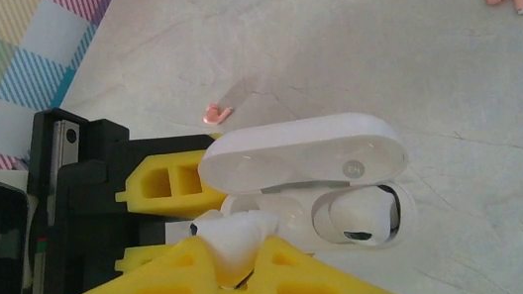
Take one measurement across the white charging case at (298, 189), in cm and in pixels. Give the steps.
True size ~ 5.4 cm
Edge pixels: (225, 200), (396, 175)
Apparent size = sqrt((396 - 225)**2 + (200 - 175)**2) = 173 px
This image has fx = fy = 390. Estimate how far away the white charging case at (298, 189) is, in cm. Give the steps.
Depth = focal length * true size / apparent size = 390 * 5.4 / 173 = 12.2 cm
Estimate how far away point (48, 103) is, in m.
0.658
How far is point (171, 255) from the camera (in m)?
0.082
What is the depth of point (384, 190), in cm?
11.0
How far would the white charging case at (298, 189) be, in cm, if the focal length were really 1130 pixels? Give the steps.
Depth = focal length * true size / apparent size = 1130 * 5.4 / 173 = 35.3 cm
